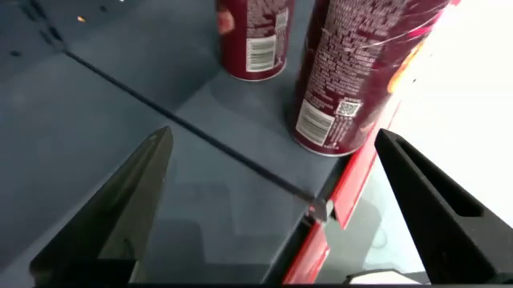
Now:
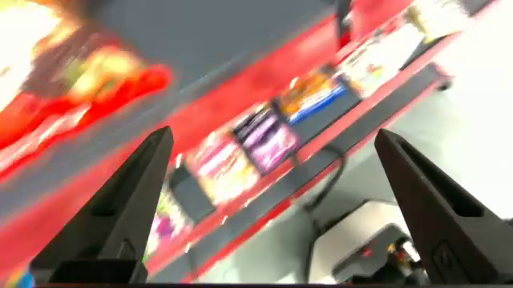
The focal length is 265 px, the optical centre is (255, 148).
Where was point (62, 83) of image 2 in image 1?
out of view
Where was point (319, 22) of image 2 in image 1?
[301, 247]
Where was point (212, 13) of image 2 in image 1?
[147, 274]
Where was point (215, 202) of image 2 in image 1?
out of view
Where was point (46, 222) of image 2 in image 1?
out of view
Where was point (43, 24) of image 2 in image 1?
out of view
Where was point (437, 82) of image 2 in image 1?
hidden
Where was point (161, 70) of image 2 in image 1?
out of view
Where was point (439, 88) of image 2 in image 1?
hidden
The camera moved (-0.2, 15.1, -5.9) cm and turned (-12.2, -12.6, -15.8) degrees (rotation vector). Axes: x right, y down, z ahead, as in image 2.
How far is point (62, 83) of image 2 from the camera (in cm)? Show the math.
In image 1: out of view, so can't triangulate
Depth by eye ≈ 18.3 cm
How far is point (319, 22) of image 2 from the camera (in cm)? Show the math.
In image 1: (301, 247)
Lens distortion: small
Corrected for the turn = (301, 247) rotated by (12.2, 12.6, 15.8) degrees = (337, 207)
Parallax in y = 207 − 22 = 185 px
Pixels from centre = 207 − 148 = 59 px
Depth = (focal length × move down − pixels from centre × move ahead) ÷ parallax = (265 × 15.1 − 59 × (-5.9)) ÷ 185 = (4001.5 − (-348.1)) ÷ 185 = 4349.6 ÷ 185 = 23.5 cm
